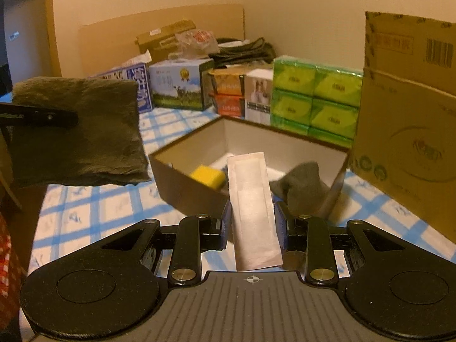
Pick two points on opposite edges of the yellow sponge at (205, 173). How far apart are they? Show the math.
Physical span ≈ 7.3 cm
Edge pixels: (195, 168), (223, 183)
Span in the image = √((223 - 195)² + (183 - 168)²) = 32 px
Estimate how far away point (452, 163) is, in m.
0.318
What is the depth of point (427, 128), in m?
0.356
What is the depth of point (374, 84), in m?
0.448
